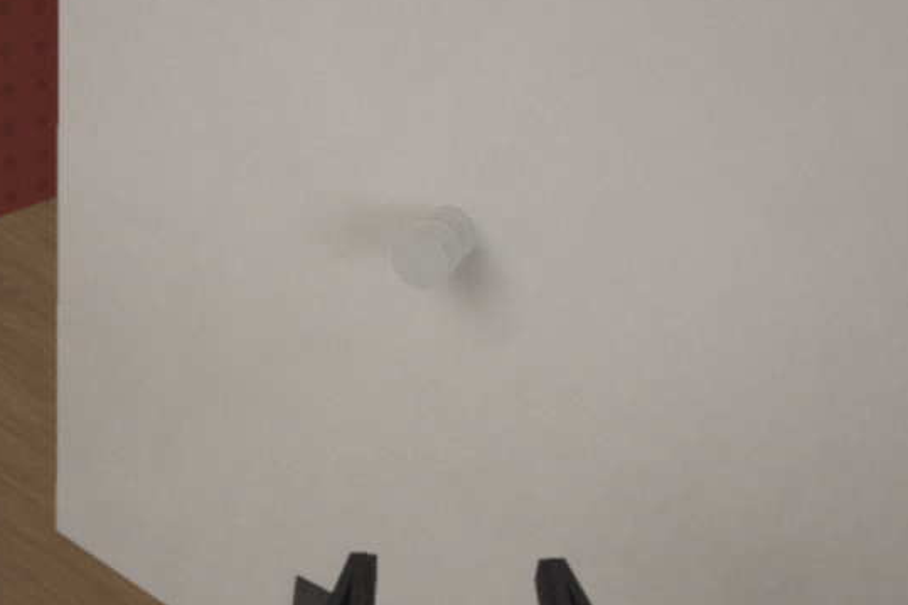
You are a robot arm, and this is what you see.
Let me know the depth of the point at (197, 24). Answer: 22.1 centimetres
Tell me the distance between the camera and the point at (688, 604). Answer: 24.8 centimetres
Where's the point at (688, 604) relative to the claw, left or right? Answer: Right
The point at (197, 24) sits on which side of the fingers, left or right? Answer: Left
